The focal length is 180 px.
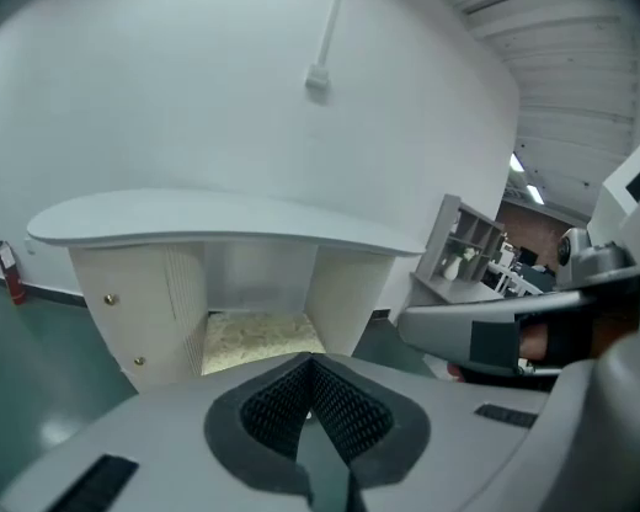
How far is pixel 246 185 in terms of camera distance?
34.53 inches

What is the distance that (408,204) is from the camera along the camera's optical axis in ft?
4.048

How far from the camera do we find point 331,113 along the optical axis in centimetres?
86.3

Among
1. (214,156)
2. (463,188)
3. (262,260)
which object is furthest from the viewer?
(463,188)

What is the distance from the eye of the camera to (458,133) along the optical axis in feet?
3.706

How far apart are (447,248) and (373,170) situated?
3.209 ft

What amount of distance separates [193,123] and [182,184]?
0.304 meters

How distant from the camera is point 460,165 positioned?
125.3 cm

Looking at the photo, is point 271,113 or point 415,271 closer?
point 271,113

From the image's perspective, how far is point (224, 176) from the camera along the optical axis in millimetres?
823

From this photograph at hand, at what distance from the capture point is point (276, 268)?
1081mm

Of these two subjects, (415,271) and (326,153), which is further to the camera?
(415,271)

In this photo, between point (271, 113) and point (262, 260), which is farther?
point (262, 260)

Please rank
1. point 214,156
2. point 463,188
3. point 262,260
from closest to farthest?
point 214,156
point 262,260
point 463,188

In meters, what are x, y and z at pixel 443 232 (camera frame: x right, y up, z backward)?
(0.938, 0.186, -1.275)

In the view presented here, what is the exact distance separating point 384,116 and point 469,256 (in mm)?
1338

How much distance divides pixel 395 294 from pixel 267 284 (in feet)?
3.392

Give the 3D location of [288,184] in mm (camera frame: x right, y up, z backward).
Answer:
(-164, 384, -944)

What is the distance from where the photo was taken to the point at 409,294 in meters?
1.440

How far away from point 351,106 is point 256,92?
0.505m

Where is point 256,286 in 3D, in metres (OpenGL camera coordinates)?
(-0.385, -0.183, -1.080)

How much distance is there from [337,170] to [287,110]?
41.6 cm

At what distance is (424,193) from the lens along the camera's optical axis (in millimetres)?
1240
